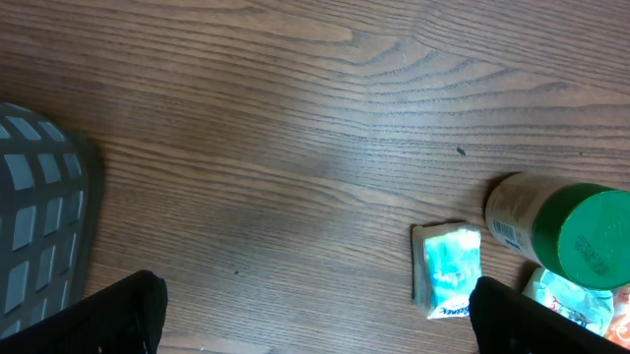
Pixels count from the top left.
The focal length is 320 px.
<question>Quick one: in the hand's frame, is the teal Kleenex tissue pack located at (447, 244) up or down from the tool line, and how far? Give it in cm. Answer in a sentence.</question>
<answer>The up/down move of the end effector in its own frame that lines it up with the teal Kleenex tissue pack located at (447, 244) is 8.5 cm down.</answer>
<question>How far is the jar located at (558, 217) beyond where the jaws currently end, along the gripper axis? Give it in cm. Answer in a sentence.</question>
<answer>In the pointing direction, the distance still to close between the jaws and the jar located at (558, 217) is 9.7 cm.</answer>
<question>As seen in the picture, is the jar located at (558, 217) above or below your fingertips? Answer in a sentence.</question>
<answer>The jar located at (558, 217) appears above the fingertips in the picture.</answer>
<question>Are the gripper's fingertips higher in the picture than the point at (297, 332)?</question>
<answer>Yes.</answer>
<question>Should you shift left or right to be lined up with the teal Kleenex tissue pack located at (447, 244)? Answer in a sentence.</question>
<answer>Horizontally, the teal Kleenex tissue pack located at (447, 244) is offset from the gripper to the right.</answer>
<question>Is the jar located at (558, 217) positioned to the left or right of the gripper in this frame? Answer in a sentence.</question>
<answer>Aligning the TCP with the jar located at (558, 217) requires a shift to the right.</answer>
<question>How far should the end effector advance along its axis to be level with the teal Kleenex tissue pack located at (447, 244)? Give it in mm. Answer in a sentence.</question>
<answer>Along where the gripper points, the separation between its tips and the teal Kleenex tissue pack located at (447, 244) is 132 mm.</answer>
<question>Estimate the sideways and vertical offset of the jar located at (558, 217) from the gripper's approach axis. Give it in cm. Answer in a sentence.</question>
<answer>Aligning the claw with the jar located at (558, 217) in gripper coordinates takes 15.3 cm right and 3.8 cm down.</answer>
